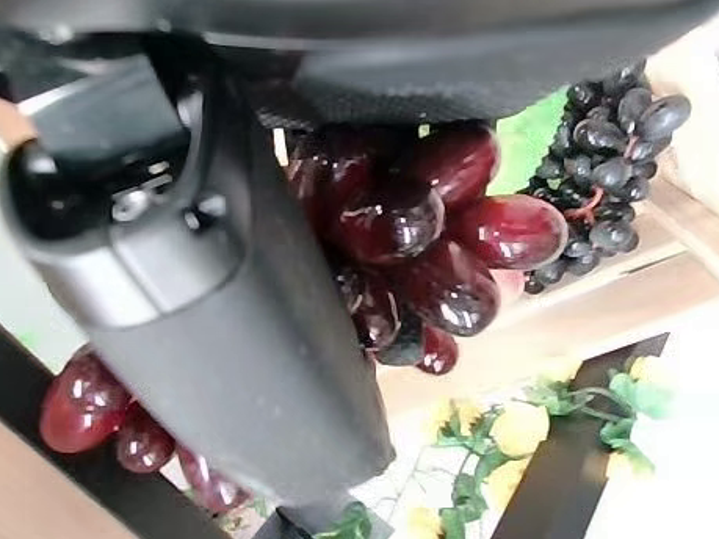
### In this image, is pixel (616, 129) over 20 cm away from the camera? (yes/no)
yes

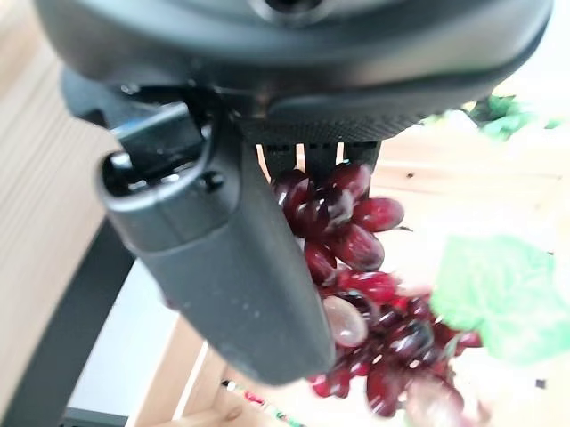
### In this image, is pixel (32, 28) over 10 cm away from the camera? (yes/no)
yes

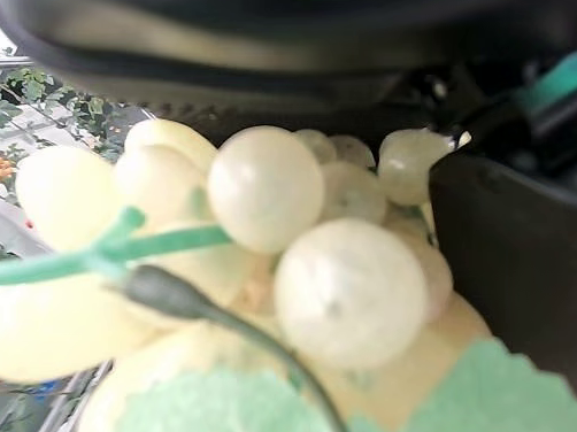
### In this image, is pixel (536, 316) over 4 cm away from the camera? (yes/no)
yes

